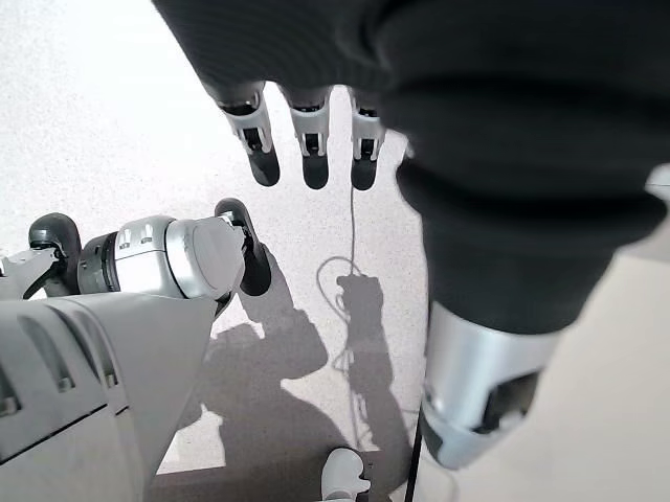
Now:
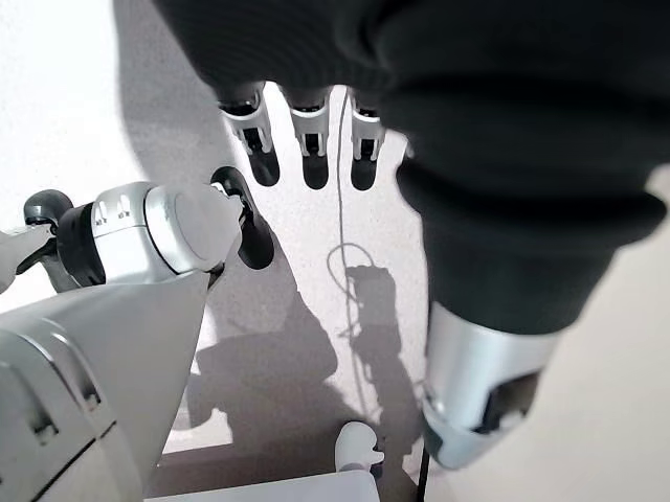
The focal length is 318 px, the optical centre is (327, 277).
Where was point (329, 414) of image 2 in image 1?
[317, 440]
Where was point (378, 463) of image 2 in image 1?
[364, 492]
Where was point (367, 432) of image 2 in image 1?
[354, 459]
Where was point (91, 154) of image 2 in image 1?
[99, 180]
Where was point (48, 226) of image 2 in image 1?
[52, 250]
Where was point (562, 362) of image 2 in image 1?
[541, 403]
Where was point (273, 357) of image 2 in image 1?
[265, 381]
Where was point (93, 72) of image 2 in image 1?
[106, 104]
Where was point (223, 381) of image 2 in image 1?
[214, 404]
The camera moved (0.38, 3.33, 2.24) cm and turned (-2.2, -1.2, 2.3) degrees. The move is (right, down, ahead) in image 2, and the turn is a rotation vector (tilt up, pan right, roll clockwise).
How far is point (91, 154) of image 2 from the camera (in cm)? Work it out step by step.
Same point in image 1: (99, 180)
Lens distortion: small
With the camera's turn undone = (99, 180) rotated by (2.2, 1.2, -2.3) degrees = (102, 177)
Disparity in y = 177 - 154 = 23 px
Pixels from centre = 177 - 277 = -100 px
Depth = (focal length * move down - pixels from centre * move ahead) / disparity = (318 * 3.33 - (-100) * 2.24) / 23 = (1058.94 - (-224)) / 23 = 1282.94 / 23 = 55.8 cm
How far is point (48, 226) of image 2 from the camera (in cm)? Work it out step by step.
Same point in image 1: (52, 250)
Lens distortion: too large to triangulate
Estimated depth: about 53.3 cm
